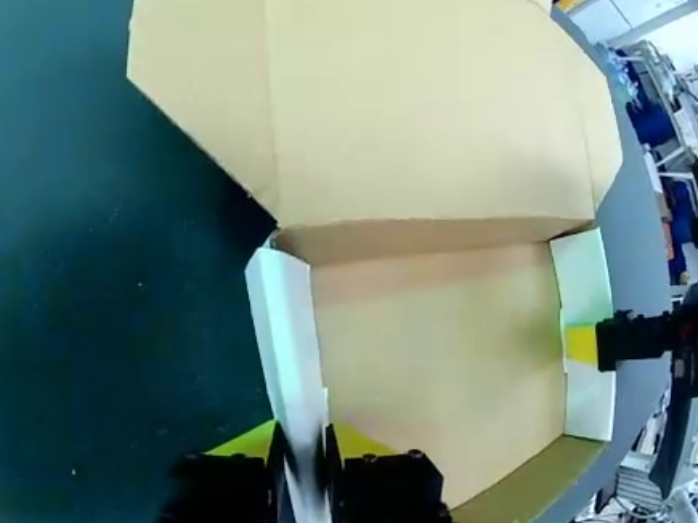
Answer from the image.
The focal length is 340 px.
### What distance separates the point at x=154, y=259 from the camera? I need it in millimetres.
about 105 millimetres

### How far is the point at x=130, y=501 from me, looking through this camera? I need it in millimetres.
about 83 millimetres

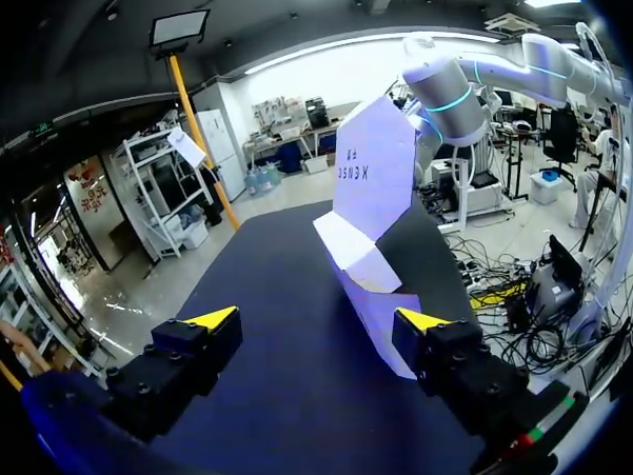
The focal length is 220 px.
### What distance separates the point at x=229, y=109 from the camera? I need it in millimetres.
about 3945 millimetres

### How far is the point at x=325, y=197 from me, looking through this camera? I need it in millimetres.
about 2936 millimetres

